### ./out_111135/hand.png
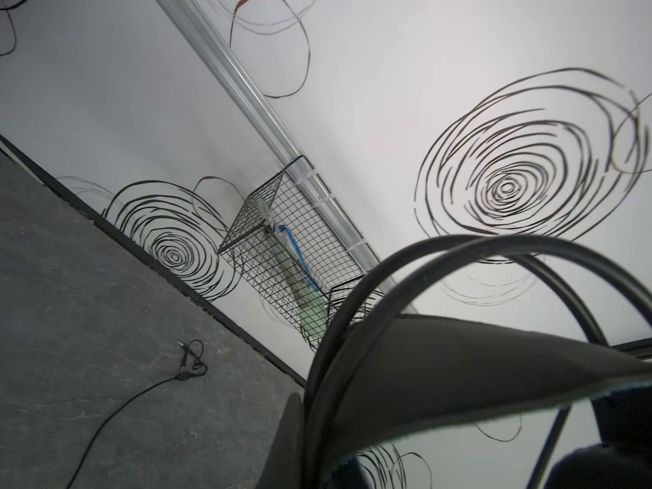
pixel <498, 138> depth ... 428 millimetres
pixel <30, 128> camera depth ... 477 millimetres
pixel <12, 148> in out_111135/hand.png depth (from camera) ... 478 millimetres
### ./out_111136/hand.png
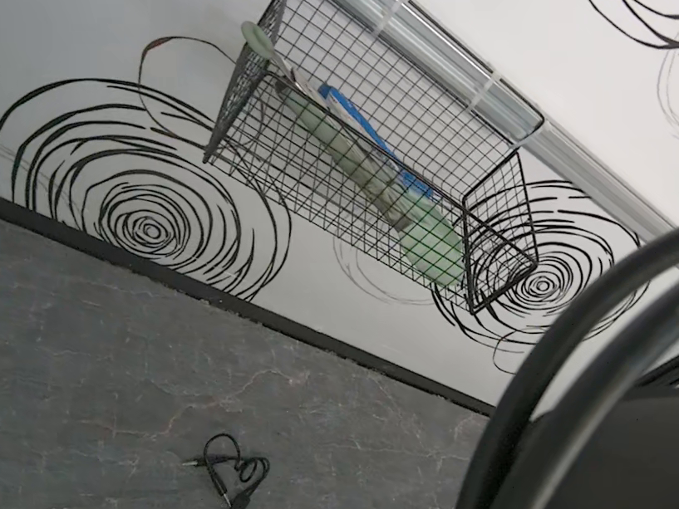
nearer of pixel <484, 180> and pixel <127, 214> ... Pixel <484, 180>
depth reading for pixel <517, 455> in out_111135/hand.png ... 665 millimetres
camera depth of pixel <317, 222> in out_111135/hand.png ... 509 millimetres
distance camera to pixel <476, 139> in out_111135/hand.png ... 432 millimetres
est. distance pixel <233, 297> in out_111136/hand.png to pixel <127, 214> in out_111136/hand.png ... 155 millimetres
